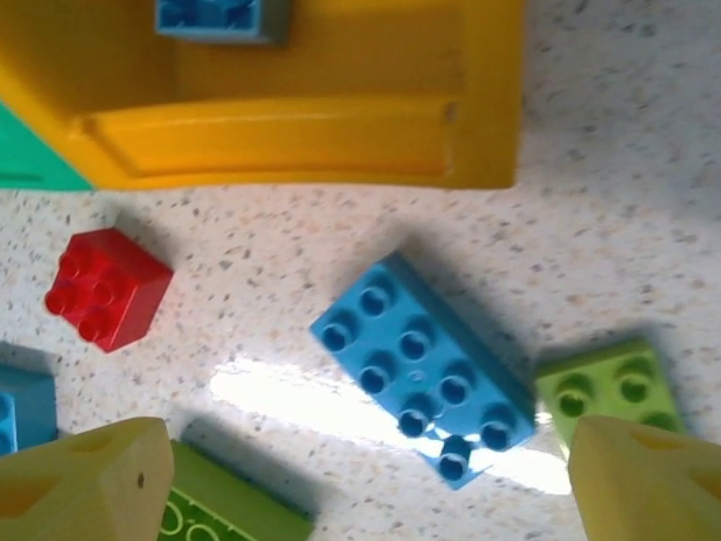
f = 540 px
The arm's lateral step to align the jaws with the loose blue lego at (422, 365) is 1.6 cm right.
The gripper's remaining advance to be level with the loose blue lego at (422, 365) is 5.2 cm.
